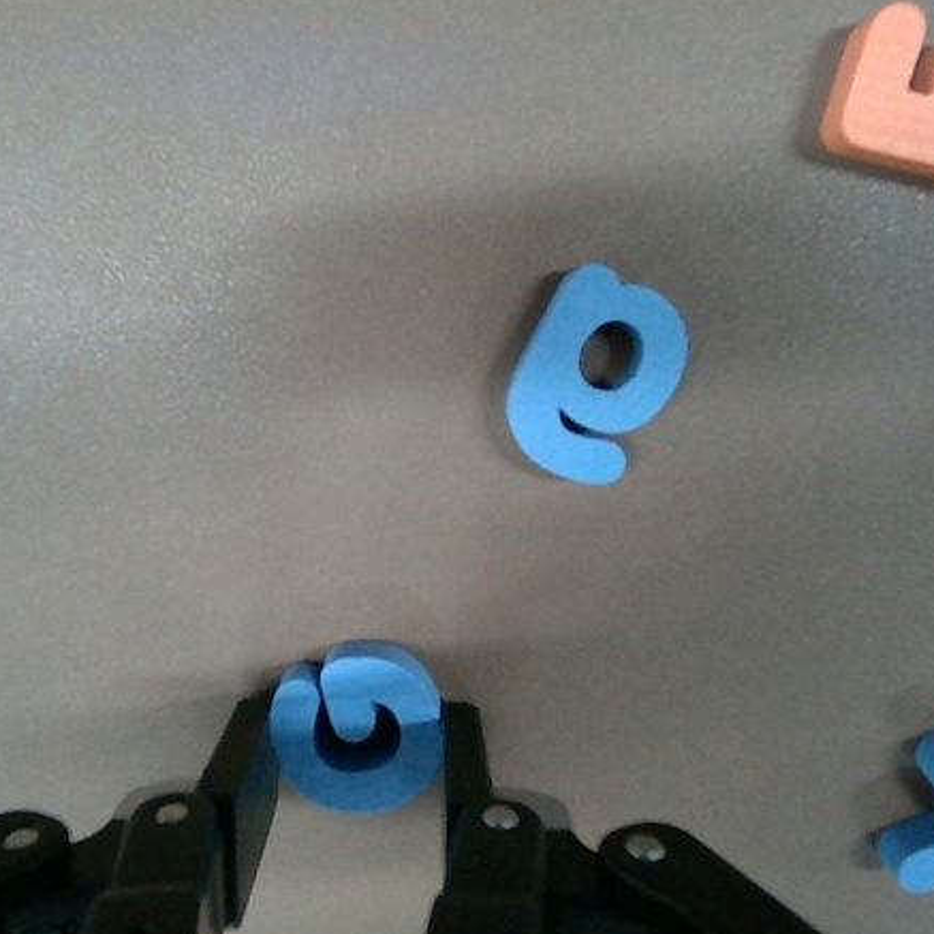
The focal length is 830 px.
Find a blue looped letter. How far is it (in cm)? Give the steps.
Position in the image: (561, 415)
Edges: (545, 469), (644, 287)
Span in pixels = sqrt((644 - 545)^2 + (469 - 287)^2) = 207 px
Physical span: about 3.3 cm
Depth = focal length * physical span / span in pixels = 830 * 3.3 / 207 = 13.2 cm
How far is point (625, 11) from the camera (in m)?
0.129
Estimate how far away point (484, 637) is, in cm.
15.3
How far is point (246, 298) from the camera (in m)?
0.142
